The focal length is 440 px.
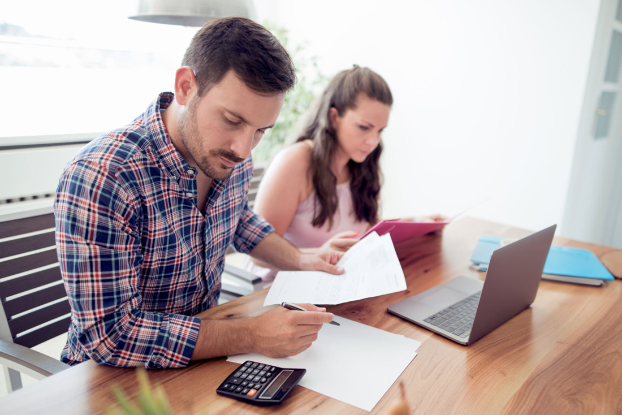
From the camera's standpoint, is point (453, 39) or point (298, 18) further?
point (298, 18)

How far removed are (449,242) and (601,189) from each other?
1999 mm

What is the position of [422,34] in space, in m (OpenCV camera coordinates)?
(0.78, -1.20, 3.03)

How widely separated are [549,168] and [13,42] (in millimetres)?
2953

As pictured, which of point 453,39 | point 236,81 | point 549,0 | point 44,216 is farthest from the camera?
point 453,39

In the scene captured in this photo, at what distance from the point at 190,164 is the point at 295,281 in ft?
1.27

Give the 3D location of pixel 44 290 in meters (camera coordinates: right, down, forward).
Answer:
(-0.71, 0.22, 1.17)

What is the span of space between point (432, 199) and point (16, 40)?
2.68 metres

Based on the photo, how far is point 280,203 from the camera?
5.14 feet

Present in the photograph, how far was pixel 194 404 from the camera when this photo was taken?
2.27 feet

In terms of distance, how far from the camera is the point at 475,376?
2.64 feet

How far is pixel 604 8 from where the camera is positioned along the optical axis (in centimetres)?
230

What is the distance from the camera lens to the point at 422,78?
3.08 m

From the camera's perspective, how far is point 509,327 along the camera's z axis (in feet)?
3.31

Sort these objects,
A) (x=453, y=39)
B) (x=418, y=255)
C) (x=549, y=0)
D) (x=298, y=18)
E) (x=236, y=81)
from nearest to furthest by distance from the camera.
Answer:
(x=236, y=81), (x=418, y=255), (x=549, y=0), (x=453, y=39), (x=298, y=18)

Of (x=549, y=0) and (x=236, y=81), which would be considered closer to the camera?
(x=236, y=81)

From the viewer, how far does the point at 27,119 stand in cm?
224

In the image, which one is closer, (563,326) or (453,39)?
(563,326)

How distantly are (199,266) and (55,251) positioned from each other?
0.43 meters

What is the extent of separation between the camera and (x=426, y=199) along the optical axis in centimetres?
324

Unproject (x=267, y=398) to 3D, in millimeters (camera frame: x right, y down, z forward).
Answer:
(-69, 302, 690)

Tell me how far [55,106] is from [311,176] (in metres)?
1.62

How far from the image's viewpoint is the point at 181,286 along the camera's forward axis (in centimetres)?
103
